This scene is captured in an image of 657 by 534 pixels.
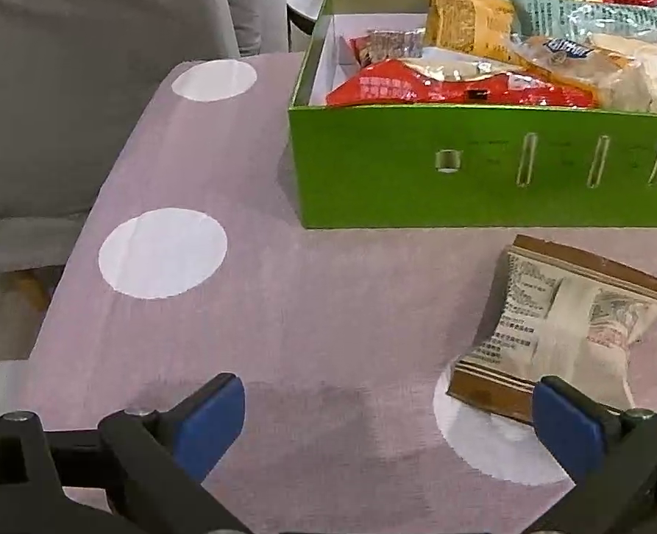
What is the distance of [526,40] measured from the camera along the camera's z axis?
26.9 centimetres

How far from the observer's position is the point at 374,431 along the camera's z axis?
19.9 centimetres

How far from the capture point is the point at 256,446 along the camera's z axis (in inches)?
7.80

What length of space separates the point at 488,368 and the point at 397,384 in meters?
0.04

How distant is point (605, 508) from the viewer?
0.06 meters

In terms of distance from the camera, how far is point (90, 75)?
541 millimetres

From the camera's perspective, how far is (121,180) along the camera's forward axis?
1.093 feet

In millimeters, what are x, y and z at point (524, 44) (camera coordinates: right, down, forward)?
(104, -121, 268)

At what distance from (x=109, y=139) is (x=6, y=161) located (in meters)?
0.17

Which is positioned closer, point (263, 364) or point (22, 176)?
point (263, 364)

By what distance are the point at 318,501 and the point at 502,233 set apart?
0.16 meters

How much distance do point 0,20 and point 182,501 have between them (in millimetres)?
548

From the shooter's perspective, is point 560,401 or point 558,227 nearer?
point 560,401

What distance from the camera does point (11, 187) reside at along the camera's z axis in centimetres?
73.2

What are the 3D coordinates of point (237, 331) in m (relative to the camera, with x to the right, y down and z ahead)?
(-0.040, 0.028, 0.239)

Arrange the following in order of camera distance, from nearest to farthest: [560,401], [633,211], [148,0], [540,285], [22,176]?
1. [560,401]
2. [540,285]
3. [633,211]
4. [148,0]
5. [22,176]

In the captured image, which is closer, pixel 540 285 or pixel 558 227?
pixel 540 285

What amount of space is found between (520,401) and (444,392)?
31mm

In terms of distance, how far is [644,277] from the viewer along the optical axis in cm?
21.6

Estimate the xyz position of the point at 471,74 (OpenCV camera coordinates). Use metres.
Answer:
(0.067, -0.093, 0.247)

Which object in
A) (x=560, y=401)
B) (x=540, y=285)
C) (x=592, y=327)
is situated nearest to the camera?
(x=560, y=401)

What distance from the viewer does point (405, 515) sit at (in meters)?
0.17

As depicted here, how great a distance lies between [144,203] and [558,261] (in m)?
0.23
